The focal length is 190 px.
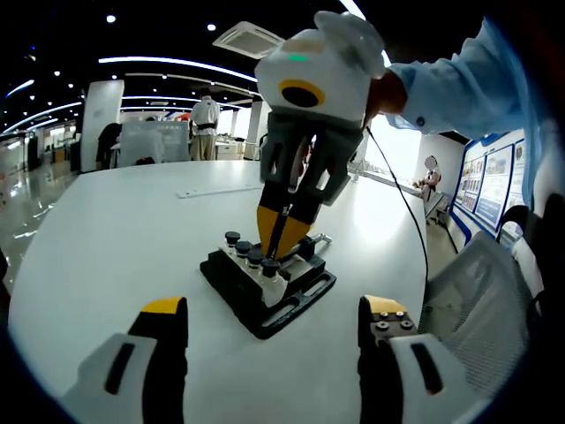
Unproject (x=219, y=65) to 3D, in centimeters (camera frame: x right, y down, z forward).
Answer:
(-129.7, -322.3, 289.6)

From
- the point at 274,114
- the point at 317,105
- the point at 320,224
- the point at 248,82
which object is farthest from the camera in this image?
the point at 248,82

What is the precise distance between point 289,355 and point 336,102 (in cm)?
21.5

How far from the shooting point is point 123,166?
76.7 centimetres

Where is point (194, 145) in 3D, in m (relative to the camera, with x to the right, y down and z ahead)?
(-1.361, -1.119, 2.618)

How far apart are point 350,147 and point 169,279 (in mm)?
256

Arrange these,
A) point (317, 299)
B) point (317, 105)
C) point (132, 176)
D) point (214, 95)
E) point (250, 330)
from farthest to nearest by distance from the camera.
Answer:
point (214, 95), point (132, 176), point (317, 299), point (250, 330), point (317, 105)

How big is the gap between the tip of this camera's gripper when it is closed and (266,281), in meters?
0.068

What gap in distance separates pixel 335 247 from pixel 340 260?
0.042m

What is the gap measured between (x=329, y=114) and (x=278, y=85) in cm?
4.0

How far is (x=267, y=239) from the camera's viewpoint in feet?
0.567

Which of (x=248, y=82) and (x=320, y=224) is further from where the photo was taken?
(x=248, y=82)

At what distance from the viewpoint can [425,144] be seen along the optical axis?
11.546ft

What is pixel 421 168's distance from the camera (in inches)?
146.71

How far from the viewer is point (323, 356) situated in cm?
14.6

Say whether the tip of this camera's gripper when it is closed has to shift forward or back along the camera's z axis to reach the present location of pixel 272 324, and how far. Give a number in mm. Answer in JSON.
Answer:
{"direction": "forward", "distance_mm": 57}

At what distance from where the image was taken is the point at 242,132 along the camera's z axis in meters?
5.948

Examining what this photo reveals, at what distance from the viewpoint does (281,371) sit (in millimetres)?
128

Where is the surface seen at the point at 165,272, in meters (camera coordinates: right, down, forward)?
(-0.159, 0.080, 0.215)

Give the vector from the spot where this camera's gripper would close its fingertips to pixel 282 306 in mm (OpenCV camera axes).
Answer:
(1, 49, 83)

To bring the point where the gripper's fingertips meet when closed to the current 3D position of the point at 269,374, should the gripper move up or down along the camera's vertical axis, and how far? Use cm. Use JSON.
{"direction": "down", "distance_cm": 8.8}

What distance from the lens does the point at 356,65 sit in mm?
74

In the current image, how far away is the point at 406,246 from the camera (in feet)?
1.351

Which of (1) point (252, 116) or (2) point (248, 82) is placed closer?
(2) point (248, 82)

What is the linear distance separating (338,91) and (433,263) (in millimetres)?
2665

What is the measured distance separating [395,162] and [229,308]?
205.31 inches

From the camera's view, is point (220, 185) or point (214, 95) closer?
point (220, 185)
